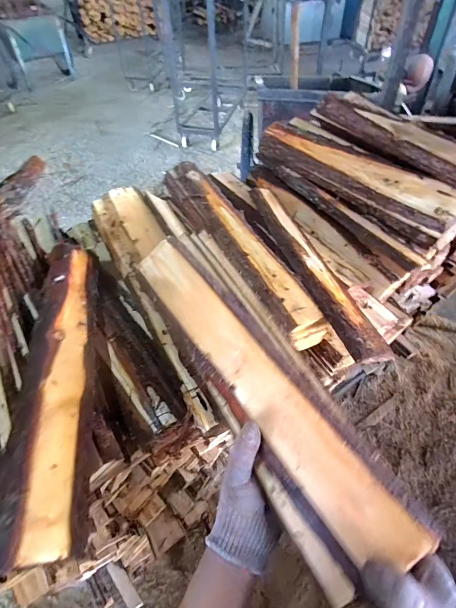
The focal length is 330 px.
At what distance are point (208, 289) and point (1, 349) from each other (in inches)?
11.50

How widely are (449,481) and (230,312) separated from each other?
1436 mm

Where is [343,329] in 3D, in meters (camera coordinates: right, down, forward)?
(0.159, 0.035, 0.445)

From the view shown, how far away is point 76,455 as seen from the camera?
1.270ft

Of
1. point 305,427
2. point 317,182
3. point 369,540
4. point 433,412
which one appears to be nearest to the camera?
point 369,540

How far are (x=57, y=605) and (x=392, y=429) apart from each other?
1422 mm

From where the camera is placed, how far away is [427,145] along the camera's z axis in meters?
0.606

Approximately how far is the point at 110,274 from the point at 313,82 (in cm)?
226.7

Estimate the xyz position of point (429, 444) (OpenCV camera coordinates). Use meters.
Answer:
(0.880, 0.610, 1.370)

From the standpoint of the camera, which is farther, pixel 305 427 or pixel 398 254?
pixel 398 254

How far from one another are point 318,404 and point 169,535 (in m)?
0.755

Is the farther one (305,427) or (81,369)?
(81,369)

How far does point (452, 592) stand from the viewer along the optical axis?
0.906 feet

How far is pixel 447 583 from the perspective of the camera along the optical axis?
11.05 inches

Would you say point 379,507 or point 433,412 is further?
point 433,412

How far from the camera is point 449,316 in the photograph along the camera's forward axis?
188.8 cm

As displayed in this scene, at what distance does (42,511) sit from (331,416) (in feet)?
0.999

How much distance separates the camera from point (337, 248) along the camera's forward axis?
64.0cm

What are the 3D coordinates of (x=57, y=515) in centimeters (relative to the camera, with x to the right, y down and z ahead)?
(-16.9, 21.1, 33.5)

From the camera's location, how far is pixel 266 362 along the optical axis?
0.392 meters

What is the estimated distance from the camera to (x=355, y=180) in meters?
0.662

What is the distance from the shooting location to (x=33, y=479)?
1.144ft

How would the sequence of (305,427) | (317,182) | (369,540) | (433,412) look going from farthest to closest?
(433,412) > (317,182) > (305,427) > (369,540)
